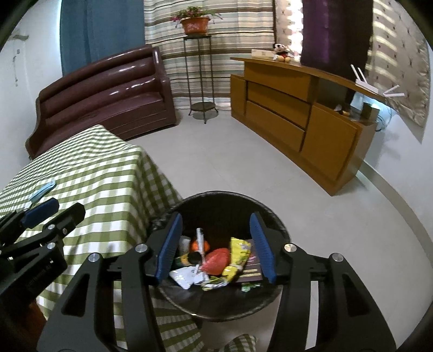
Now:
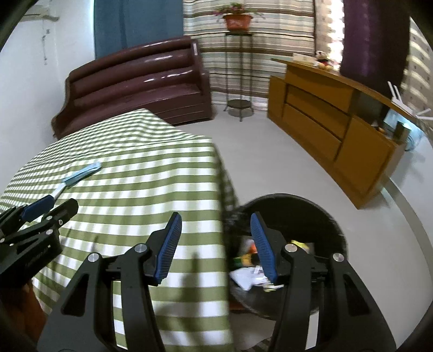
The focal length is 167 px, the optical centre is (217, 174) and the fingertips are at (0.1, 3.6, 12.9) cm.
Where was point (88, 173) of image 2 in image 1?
[47, 190]
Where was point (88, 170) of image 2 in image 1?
[46, 188]
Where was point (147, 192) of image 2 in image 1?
[83, 201]
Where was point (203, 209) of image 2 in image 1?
[116, 211]
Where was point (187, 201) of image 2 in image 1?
[106, 206]
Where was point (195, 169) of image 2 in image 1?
[118, 177]
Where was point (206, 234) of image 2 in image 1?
[114, 232]
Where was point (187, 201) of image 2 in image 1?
[106, 205]
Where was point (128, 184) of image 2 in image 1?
[72, 196]
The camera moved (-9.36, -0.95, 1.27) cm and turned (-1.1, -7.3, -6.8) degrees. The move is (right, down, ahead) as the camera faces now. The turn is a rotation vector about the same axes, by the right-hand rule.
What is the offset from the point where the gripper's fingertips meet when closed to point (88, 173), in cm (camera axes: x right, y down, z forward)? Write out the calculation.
Match in image 1: (47, 190)
Lens distortion: too large to triangulate
Depth ≈ 23.9 cm
Right of the camera ≈ -23.6 cm
Down from the camera ≈ -0.2 cm
From the fingertips = (right, down, depth) - fingertips = (-23.6, -0.2, 23.9) - (0.1, 3.6, 12.9) = (-23.7, -3.8, 11.0) cm
Between the fingers? no
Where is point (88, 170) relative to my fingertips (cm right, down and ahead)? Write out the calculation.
Match in image 1: (46, 188)
Lens distortion: too large to triangulate
Depth ≈ 23.8 cm
Right of the camera ≈ -23.7 cm
Down from the camera ≈ -0.8 cm
From the fingertips = (right, down, depth) - fingertips = (-23.7, -0.8, 23.8) - (0.1, 3.6, 12.9) = (-23.8, -4.4, 10.9) cm
Between the fingers? no
